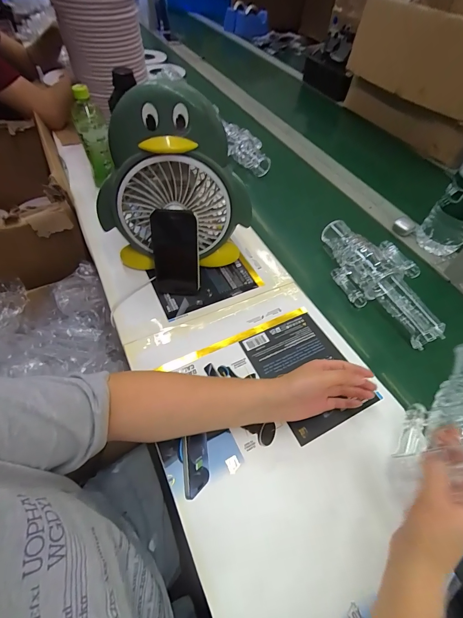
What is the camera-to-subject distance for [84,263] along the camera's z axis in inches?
27.69

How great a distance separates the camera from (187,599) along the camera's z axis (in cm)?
49.0

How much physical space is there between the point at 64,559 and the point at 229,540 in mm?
182

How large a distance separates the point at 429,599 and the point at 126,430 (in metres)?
0.33

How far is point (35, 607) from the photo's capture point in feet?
0.72

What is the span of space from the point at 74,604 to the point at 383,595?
0.27 metres

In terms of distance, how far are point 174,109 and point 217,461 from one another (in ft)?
1.52

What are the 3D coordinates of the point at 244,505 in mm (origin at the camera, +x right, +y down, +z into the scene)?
(16, 241, 372)

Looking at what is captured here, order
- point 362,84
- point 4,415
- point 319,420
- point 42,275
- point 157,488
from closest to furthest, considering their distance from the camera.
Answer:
point 4,415
point 319,420
point 157,488
point 42,275
point 362,84

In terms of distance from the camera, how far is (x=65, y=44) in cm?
93.8

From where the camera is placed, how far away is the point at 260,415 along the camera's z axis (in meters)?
0.39

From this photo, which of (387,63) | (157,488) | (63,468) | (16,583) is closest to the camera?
(16,583)

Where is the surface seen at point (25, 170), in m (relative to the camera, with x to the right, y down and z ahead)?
(-0.686, -0.462, 1.009)

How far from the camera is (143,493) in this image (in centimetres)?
48.1

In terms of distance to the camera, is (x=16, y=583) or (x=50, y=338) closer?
(x=16, y=583)

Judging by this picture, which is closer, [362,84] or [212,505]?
[212,505]

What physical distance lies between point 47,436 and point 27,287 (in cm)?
54.9

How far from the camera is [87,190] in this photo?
0.80 m

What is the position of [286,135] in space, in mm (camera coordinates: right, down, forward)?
(196, -615, 1076)

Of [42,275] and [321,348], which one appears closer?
[321,348]

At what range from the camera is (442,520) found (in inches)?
10.39

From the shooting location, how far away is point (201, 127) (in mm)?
473

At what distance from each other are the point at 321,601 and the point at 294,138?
1171 millimetres
